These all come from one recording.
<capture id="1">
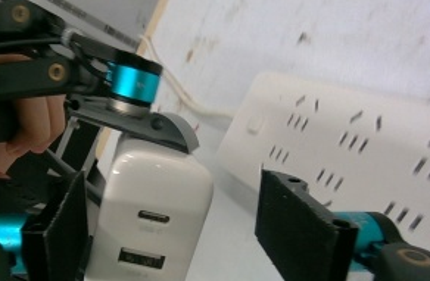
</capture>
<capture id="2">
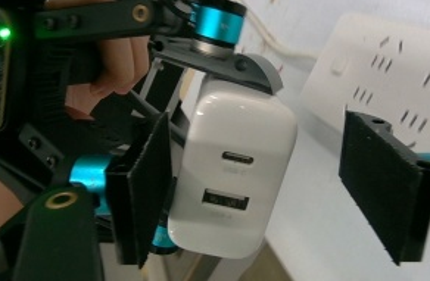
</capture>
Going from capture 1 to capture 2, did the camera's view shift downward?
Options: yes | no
yes
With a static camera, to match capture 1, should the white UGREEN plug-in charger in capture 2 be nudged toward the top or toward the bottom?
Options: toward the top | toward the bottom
toward the bottom
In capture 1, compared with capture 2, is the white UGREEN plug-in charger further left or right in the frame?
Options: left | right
left
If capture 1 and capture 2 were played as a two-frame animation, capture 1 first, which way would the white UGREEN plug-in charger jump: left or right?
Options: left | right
right
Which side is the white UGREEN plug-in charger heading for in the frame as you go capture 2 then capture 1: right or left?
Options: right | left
left
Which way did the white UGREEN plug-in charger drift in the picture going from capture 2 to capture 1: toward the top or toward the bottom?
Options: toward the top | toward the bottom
toward the bottom
